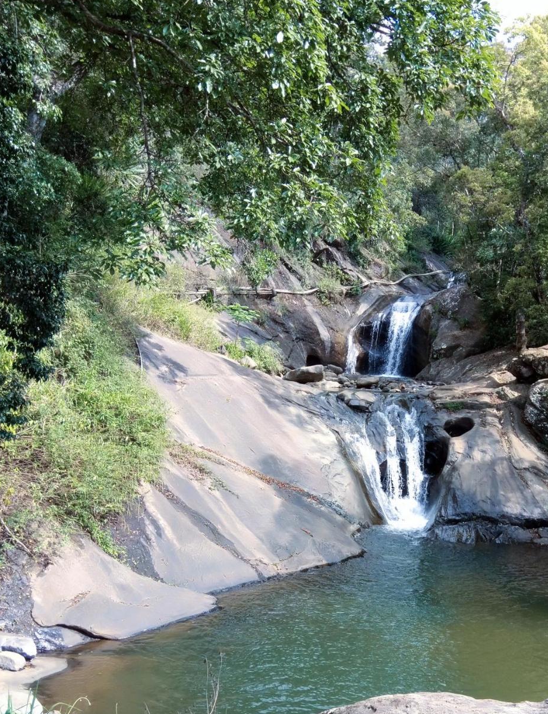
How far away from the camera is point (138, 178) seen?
1282cm

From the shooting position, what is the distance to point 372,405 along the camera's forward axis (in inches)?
668

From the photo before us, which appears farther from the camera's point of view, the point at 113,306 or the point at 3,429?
the point at 113,306

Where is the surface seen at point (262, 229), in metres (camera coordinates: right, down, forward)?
(-0.17, -1.86, 9.25)

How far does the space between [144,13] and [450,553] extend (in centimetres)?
1061

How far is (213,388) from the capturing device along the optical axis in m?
14.2

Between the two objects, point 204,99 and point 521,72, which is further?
point 521,72

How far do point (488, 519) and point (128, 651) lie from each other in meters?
8.77

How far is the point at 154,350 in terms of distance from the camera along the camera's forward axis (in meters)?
14.0

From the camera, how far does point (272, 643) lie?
26.3 feet

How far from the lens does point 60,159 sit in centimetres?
1200

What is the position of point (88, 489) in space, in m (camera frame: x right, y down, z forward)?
(-2.62, 1.87, 8.97)

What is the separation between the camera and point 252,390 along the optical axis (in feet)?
49.7

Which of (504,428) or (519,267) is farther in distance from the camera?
(519,267)

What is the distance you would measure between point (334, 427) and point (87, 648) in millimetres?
8958

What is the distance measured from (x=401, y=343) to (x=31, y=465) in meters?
19.7

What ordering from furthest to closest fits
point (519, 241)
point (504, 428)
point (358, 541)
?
point (519, 241) > point (504, 428) > point (358, 541)

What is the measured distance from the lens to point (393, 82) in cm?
994

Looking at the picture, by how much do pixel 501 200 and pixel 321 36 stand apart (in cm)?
1368

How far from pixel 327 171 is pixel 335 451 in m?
7.19

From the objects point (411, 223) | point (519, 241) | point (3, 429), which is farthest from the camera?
point (411, 223)

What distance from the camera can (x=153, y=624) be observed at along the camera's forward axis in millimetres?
8239

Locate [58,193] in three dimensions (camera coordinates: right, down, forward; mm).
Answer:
(-4101, -3105, 12037)
